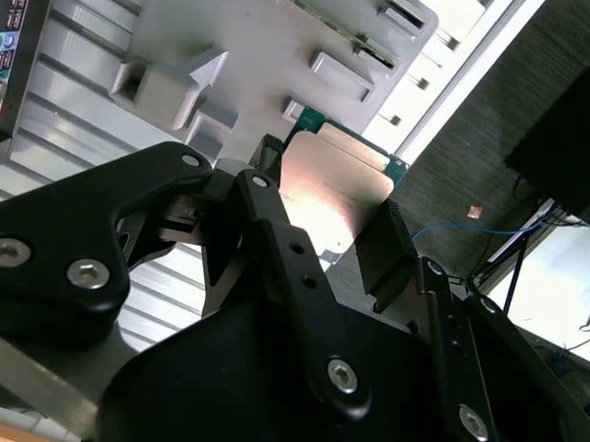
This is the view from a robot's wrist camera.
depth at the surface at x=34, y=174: 15.4in
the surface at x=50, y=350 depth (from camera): 2.4in
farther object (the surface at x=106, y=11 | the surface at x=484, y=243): The surface at x=484, y=243
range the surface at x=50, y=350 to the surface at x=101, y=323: 0.3in
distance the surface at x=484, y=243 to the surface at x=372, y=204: 56.5in
